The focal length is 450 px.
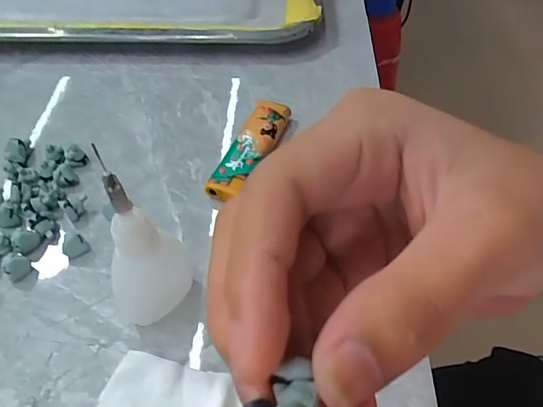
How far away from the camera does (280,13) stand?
1.215 feet

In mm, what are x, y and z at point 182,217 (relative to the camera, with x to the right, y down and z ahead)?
(-48, 8, 243)

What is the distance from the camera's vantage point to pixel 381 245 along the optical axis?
13.8 centimetres

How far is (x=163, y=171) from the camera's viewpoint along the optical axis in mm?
264

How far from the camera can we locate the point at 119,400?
0.603 ft

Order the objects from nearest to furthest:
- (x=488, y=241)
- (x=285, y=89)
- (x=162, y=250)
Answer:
(x=488, y=241)
(x=162, y=250)
(x=285, y=89)

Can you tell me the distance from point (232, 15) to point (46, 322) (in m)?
0.267

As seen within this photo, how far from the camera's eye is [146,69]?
32.2 cm

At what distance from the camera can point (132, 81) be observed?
31.4 centimetres

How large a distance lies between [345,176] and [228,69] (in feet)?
0.764

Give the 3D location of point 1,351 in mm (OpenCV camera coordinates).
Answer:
(-118, 65, 198)

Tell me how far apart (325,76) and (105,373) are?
0.769 ft

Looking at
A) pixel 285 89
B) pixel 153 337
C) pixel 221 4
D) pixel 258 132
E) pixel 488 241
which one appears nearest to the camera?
pixel 488 241

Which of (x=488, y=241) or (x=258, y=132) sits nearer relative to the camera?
(x=488, y=241)

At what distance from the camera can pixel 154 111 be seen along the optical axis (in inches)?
11.53

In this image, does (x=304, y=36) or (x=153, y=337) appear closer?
(x=153, y=337)

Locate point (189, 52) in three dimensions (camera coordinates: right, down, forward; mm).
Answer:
(-60, -110, 331)

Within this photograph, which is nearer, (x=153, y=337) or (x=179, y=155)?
(x=153, y=337)

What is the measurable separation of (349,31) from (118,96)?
0.603 ft

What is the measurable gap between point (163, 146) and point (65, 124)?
0.064m

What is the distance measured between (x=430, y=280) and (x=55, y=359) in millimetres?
169

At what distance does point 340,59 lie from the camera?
1.094 ft

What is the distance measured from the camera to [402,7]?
95.1 centimetres
